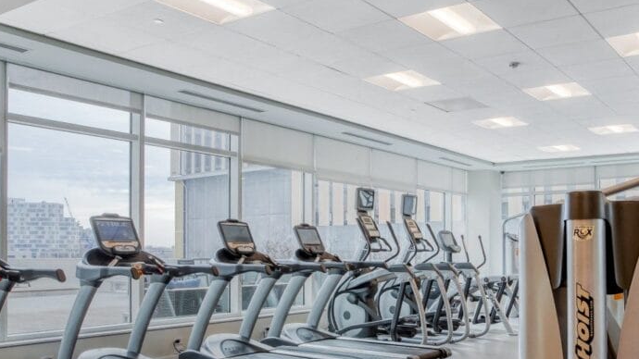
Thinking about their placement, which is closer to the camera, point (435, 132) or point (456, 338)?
point (456, 338)

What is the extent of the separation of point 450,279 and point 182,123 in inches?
180

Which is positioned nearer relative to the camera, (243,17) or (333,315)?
(243,17)

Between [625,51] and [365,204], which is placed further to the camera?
[365,204]

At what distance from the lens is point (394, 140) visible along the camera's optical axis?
32.2 feet

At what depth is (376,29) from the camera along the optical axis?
17.3 feet

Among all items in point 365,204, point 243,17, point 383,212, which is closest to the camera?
point 243,17

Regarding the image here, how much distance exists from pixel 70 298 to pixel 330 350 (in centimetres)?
257

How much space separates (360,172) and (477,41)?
5.06 m

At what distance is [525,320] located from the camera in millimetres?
1697

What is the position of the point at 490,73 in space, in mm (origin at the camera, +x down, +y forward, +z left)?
(-1065, 6323, -1743)

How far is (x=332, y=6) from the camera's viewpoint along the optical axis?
4.83m

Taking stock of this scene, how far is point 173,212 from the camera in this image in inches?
298

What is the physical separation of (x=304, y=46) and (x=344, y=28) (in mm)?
598

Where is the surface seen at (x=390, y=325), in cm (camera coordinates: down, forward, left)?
(194, 817, -96)

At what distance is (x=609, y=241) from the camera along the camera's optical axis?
5.22ft

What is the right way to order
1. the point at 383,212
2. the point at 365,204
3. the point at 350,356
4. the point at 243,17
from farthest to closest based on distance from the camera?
the point at 383,212 → the point at 365,204 → the point at 350,356 → the point at 243,17

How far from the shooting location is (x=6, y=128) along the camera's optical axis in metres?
6.22

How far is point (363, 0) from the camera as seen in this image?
4698 mm

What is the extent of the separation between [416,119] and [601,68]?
9.58ft

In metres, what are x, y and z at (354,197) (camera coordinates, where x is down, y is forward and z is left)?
(0.31, 10.28, -0.60)

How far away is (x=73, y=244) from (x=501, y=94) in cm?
477

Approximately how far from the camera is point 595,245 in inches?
61.2
